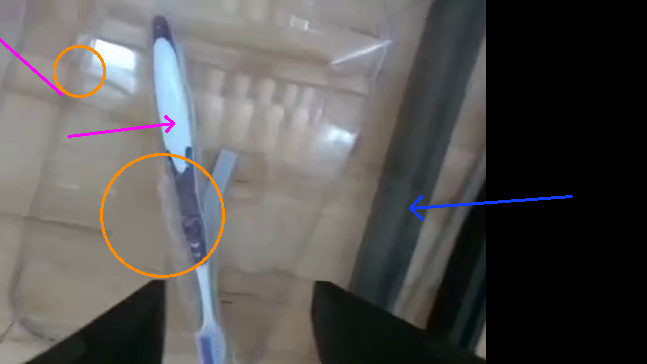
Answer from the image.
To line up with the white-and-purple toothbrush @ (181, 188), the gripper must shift left.
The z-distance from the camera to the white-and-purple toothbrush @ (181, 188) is 20.6 cm.
